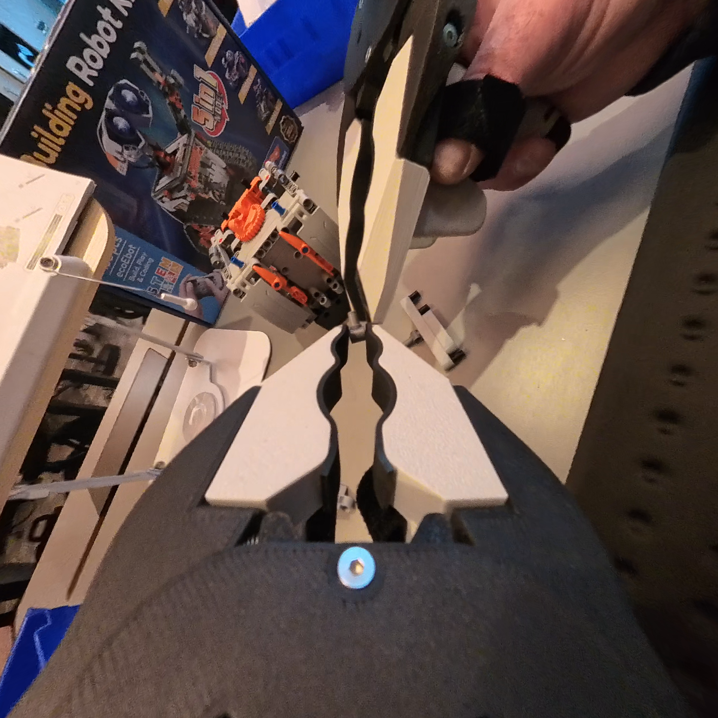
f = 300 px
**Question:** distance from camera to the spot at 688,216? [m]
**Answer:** 0.145

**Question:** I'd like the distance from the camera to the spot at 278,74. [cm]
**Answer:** 41.9

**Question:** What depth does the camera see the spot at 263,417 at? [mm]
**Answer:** 83

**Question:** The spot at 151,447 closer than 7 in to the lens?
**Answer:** No

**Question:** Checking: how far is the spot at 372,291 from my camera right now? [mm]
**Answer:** 135

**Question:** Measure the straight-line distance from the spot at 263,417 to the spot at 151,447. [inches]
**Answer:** 17.5

